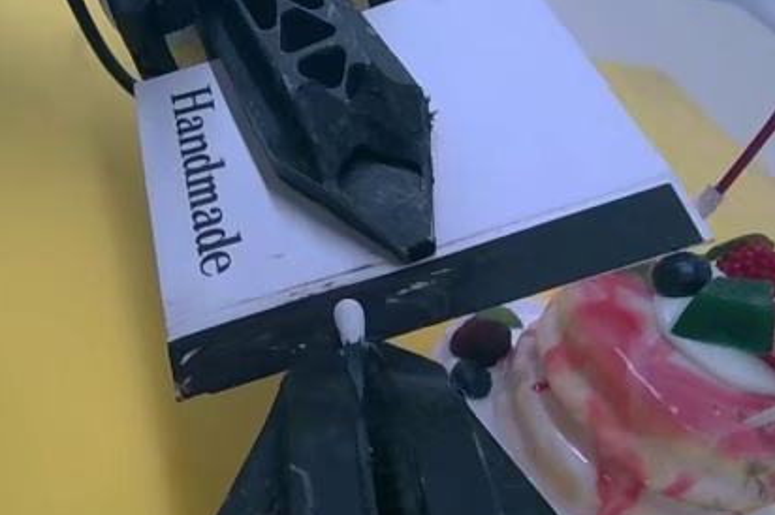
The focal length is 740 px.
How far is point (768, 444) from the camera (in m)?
0.171
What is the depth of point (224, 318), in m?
0.113
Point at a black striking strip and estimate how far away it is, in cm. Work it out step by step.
Position in the image: (631, 230)
Edges: (173, 372), (686, 212)
Size in pixels = √((686 − 173)² + (372 − 212)²) = 537 px
Real size ≈ 8.1 cm
Distance from the camera = focal length × real size / size in pixels = 740 × 8.1 / 537 = 11.2 cm
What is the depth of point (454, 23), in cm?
11.9
